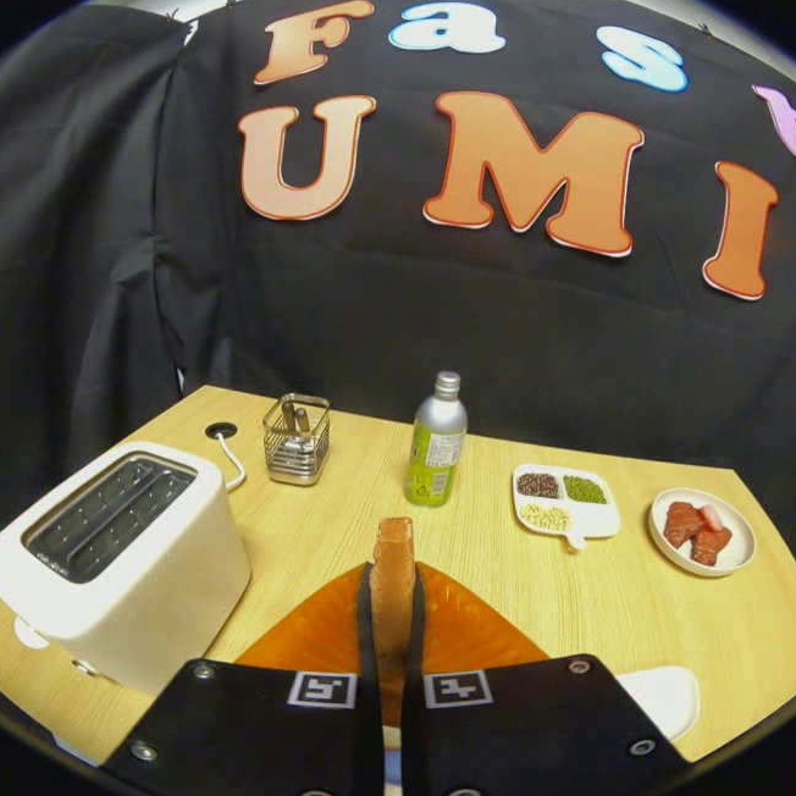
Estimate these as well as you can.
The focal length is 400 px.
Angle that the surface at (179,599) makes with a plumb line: 1 deg
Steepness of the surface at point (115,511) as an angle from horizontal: 5 deg
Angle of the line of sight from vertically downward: 63 deg
